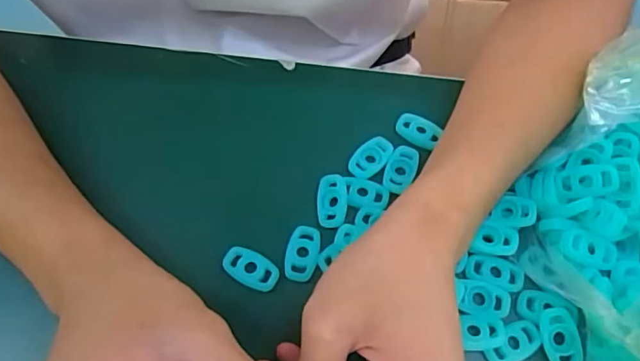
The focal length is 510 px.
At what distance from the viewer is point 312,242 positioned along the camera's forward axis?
0.965 feet

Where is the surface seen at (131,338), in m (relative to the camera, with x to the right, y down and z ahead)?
(-0.074, 0.062, 0.201)

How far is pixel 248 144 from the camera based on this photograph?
0.352 meters

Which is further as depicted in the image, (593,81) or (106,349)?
(593,81)

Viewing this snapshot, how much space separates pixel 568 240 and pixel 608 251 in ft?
0.075

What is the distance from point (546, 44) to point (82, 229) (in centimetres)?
26.8

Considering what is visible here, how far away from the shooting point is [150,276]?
23.1 centimetres

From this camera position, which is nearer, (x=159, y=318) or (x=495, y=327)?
(x=159, y=318)

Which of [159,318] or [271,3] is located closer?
[159,318]

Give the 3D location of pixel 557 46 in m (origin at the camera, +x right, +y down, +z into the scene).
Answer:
(0.136, -0.077, 0.294)

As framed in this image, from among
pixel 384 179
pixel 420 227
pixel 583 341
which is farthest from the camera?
pixel 384 179

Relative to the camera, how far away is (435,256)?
8.86 inches

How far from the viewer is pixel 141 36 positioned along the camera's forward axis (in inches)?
16.27

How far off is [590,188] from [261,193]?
202mm

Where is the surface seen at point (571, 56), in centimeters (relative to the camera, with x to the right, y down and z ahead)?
(14.6, -7.1, 29.5)

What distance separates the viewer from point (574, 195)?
29.1 centimetres

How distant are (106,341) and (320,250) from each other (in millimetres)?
128

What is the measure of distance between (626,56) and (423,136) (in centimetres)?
12.0

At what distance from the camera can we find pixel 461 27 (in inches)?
41.19

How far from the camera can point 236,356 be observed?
212 millimetres

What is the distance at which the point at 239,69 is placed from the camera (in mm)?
357

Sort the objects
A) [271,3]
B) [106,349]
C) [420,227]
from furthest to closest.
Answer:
[271,3]
[420,227]
[106,349]

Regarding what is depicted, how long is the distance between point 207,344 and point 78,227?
0.086 meters
